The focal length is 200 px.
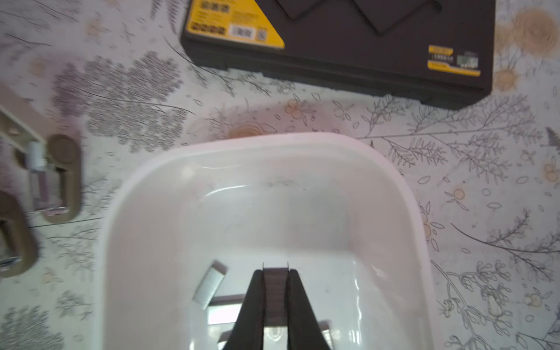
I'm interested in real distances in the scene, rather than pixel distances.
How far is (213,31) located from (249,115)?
67mm

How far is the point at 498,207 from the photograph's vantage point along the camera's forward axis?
0.160m

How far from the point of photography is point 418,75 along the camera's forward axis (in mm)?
149

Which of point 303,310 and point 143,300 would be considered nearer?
point 303,310

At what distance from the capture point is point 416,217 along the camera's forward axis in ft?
0.315

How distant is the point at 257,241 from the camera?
0.157 meters

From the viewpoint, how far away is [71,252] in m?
0.163

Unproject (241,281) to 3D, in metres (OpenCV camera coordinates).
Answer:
(-0.027, 0.082, 0.153)

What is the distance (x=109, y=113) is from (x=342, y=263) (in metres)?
0.235

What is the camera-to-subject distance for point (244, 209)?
16.0 centimetres

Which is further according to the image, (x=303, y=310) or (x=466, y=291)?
(x=466, y=291)

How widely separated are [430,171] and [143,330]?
0.229m

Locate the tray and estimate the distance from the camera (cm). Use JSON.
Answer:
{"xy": [302, 142], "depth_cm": 10.3}

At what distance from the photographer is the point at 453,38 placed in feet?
0.499

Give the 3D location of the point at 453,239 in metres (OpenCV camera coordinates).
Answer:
(0.142, 0.053, 0.158)

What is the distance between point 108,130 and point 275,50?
161 mm

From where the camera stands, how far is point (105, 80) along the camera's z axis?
0.182 m

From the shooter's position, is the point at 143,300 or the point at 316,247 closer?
the point at 143,300
